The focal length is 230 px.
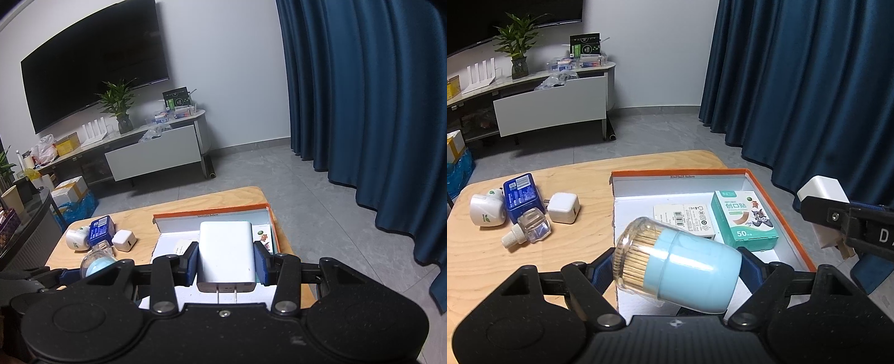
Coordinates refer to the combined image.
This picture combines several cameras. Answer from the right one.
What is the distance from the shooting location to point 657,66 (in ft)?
4.79

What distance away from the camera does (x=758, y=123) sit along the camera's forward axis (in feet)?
3.79

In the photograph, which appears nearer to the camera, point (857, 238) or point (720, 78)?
point (857, 238)

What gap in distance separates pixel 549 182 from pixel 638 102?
135.0 cm

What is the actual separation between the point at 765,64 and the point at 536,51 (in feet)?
4.47

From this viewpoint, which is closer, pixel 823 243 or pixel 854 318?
pixel 854 318

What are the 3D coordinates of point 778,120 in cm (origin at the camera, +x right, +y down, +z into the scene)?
(55.7, -33.0, 107.3)

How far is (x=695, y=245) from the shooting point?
120mm

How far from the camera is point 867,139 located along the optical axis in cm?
63.4

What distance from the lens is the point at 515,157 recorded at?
3.622 feet

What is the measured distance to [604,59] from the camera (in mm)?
1141

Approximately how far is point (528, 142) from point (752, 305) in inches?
60.08

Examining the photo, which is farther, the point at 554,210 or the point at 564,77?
the point at 564,77

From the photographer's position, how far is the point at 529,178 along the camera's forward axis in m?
0.33

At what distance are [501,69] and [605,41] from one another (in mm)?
712

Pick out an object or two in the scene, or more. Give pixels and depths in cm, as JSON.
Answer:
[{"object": "blue box", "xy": [522, 196], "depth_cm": 29.5}, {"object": "TV cabinet", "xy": [550, 102], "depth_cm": 95.8}, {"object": "wooden table", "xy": [494, 259], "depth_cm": 23.4}, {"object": "orange-rimmed white box", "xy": [705, 196], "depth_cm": 37.8}, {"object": "white barcode carton", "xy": [684, 218], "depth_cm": 29.5}, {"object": "green plaster carton", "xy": [744, 218], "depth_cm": 29.7}]

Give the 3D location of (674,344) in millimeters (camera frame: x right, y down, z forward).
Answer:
(1, 40, 47)

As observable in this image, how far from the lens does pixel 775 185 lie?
1110mm
